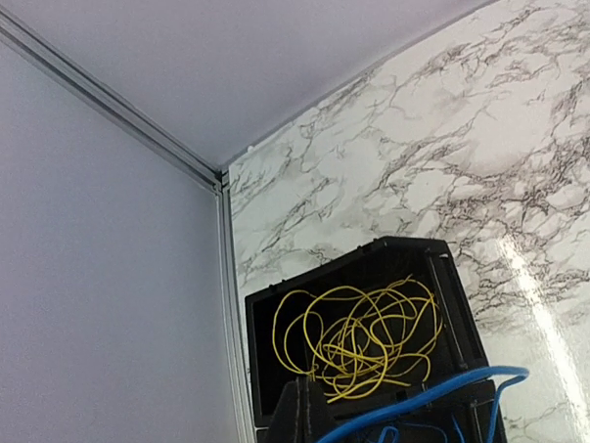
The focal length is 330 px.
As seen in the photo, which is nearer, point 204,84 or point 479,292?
point 479,292

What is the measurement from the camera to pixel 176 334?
1.266 feet

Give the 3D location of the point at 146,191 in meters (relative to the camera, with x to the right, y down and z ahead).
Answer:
(-0.226, -0.046, 0.467)

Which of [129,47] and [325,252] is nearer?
[325,252]

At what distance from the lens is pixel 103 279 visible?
0.335m

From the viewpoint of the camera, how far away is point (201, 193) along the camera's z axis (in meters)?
0.584

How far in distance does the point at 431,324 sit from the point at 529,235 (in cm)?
11.9

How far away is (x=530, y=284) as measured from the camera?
0.738ft

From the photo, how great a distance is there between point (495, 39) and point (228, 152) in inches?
18.93

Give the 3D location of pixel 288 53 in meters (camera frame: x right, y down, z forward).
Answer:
(-0.011, -0.257, 0.461)

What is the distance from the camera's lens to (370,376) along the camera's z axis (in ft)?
0.889

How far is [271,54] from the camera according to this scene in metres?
0.458

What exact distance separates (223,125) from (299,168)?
18.2cm

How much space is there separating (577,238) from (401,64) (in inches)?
13.50

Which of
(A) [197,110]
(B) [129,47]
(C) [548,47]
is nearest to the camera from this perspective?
(C) [548,47]

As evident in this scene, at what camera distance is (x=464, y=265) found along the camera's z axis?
26.9 cm

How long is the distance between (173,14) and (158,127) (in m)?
0.200

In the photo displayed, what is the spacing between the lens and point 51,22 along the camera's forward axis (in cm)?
33.5

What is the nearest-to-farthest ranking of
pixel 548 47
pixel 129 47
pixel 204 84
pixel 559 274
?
pixel 559 274, pixel 548 47, pixel 129 47, pixel 204 84

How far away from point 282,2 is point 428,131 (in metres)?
0.271

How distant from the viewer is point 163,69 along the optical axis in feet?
1.461

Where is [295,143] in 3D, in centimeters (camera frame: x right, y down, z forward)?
(0.1, -11.8, 48.8)
